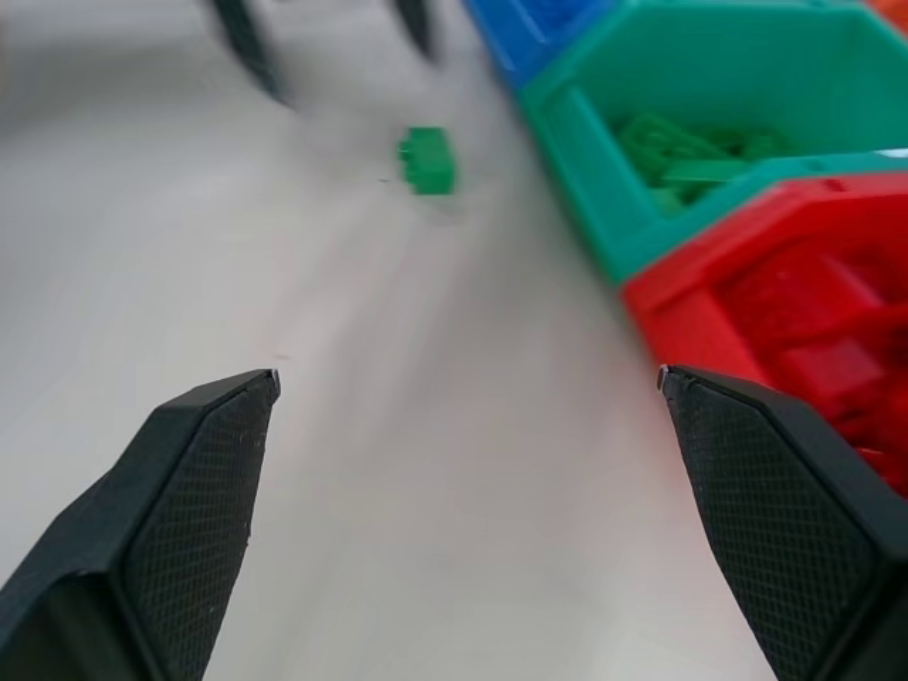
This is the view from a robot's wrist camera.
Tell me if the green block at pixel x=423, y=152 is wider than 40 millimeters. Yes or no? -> No
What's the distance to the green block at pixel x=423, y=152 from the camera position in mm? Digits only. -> 260
